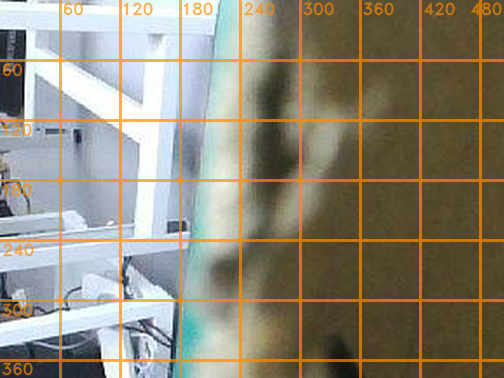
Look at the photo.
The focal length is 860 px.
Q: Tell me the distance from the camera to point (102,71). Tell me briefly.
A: 2.69m, roughly.
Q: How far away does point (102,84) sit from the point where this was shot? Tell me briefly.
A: Roughly 2.63m from the viewpoint.
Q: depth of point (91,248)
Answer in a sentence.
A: I'd estimate 2.26m.
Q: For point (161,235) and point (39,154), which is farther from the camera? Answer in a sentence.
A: Point (39,154) is the more distant one.
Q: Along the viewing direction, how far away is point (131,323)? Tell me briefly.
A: Close to 2.43m.
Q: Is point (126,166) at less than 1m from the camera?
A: no
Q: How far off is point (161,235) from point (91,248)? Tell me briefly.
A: Best guess: 0.19m.
